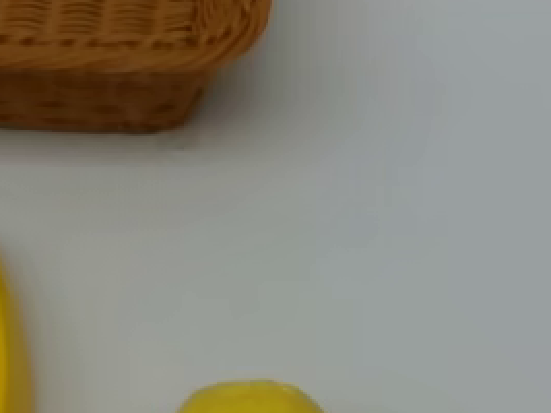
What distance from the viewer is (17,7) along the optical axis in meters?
0.60

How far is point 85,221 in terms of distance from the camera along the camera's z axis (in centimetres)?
51.9

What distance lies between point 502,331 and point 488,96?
140 millimetres

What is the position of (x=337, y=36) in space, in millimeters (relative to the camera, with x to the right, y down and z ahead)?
(30, -82, 614)

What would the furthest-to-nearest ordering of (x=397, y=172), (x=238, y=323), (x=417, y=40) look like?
(x=417, y=40) → (x=397, y=172) → (x=238, y=323)

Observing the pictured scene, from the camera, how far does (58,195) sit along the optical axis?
20.83 inches

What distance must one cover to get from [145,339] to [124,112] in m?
0.11

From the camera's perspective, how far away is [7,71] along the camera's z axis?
0.49 m

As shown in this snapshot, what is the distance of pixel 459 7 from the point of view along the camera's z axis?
633 millimetres

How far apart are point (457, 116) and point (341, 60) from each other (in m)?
0.06

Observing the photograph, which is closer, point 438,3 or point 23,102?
point 23,102

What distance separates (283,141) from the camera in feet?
1.83

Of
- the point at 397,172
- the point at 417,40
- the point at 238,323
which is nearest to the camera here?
the point at 238,323

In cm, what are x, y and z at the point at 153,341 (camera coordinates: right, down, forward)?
(-4.7, 5.2, 47.5)

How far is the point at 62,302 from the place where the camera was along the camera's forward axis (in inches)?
19.17

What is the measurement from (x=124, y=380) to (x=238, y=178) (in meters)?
0.12

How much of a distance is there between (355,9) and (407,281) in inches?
7.16

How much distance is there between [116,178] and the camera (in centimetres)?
53.7

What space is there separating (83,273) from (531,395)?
0.590 feet

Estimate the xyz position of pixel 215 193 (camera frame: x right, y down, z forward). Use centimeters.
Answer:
(-2.6, -0.6, 53.3)

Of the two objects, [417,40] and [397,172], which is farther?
[417,40]

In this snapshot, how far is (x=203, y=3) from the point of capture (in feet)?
1.96

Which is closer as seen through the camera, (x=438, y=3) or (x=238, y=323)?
(x=238, y=323)
